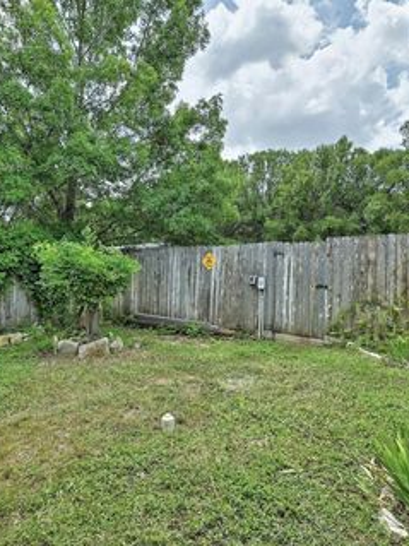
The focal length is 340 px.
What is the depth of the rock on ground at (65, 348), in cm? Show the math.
Endpoints: (55, 347), (78, 347)
True size ≈ 32.6 cm
Size in pixels = 78 − 55 = 23 px
Depth = focal length × true size ÷ size in pixels = 340 × 32.6 ÷ 23 = 481.9 cm
